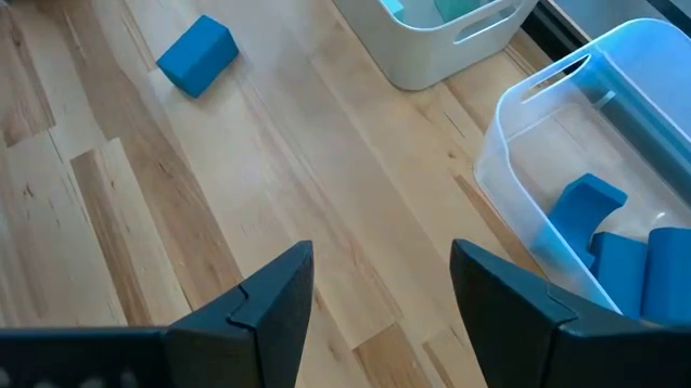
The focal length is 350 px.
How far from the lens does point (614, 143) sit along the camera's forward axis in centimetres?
28.0

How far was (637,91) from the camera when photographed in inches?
10.30

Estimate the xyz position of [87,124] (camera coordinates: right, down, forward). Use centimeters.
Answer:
(-22.9, -6.2, 31.3)

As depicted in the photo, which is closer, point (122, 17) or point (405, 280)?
point (405, 280)

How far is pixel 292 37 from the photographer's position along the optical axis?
331mm

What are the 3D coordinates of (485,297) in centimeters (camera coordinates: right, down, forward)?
(3.3, 2.4, 8.2)

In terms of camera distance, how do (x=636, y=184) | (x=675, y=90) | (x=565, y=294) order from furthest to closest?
(x=636, y=184) → (x=675, y=90) → (x=565, y=294)

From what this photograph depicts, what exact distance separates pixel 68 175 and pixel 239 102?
0.155 m

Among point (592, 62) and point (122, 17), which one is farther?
point (122, 17)

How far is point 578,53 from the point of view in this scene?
0.220 m

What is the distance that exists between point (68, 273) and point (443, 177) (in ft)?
0.989

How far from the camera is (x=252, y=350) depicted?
0.191 feet

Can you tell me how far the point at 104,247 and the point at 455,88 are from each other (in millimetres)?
317

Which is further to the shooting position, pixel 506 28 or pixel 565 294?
pixel 506 28

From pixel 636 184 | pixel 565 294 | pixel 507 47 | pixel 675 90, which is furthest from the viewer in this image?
pixel 507 47

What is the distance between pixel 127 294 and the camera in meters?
0.265

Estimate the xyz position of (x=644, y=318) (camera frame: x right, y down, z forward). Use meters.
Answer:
(0.198, 0.082, 0.226)

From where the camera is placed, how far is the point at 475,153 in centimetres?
28.7

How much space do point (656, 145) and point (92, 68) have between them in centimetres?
49.0

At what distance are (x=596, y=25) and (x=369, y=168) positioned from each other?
0.243 metres

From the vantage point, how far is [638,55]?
9.62 inches

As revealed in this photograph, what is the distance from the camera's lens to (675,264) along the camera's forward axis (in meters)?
0.225

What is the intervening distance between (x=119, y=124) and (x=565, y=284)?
381 mm
